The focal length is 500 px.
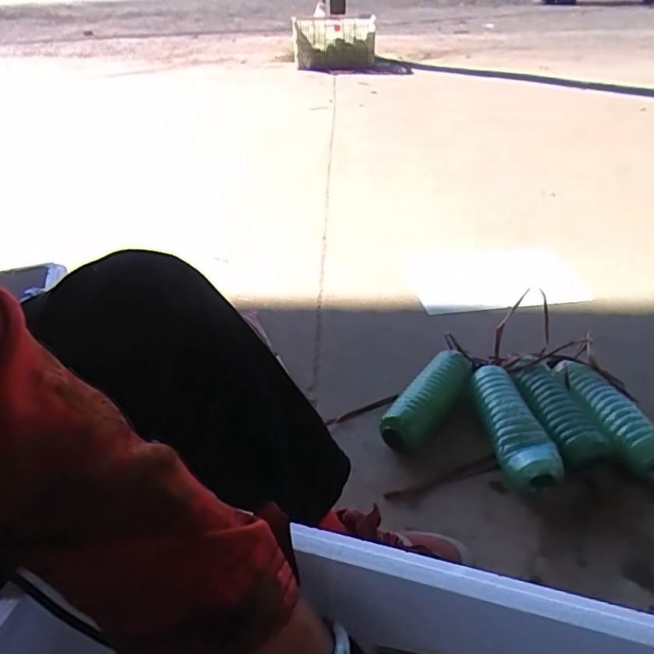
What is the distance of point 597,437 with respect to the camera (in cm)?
71.9

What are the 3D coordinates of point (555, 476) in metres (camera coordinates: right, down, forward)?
(0.309, 0.201, 0.680)

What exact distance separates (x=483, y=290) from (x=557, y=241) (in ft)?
1.160

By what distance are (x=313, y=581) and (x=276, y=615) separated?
0.205 feet

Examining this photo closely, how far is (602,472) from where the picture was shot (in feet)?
2.510

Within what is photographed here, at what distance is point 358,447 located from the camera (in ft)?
2.633

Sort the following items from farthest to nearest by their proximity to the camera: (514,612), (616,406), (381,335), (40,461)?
(381,335) > (616,406) > (514,612) > (40,461)

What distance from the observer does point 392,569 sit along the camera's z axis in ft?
0.982

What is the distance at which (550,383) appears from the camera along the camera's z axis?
81.3cm

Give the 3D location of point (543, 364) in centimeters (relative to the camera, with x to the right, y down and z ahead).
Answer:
(36.5, 6.4, 84.7)

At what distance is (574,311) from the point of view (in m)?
1.115

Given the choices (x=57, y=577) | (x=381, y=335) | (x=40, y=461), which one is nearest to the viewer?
(x=40, y=461)

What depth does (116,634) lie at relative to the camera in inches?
10.15

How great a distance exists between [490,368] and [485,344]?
27.0cm

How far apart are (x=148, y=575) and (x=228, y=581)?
1.51 inches

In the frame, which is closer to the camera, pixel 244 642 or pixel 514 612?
pixel 244 642

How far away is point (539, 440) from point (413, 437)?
0.177 m

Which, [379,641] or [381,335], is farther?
[381,335]

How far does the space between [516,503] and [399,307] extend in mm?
524

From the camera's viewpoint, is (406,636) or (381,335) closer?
(406,636)

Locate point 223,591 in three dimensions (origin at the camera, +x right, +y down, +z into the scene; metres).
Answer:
(-0.051, 0.129, 0.245)

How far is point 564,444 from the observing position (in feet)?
2.410

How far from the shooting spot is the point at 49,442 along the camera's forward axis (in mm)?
203
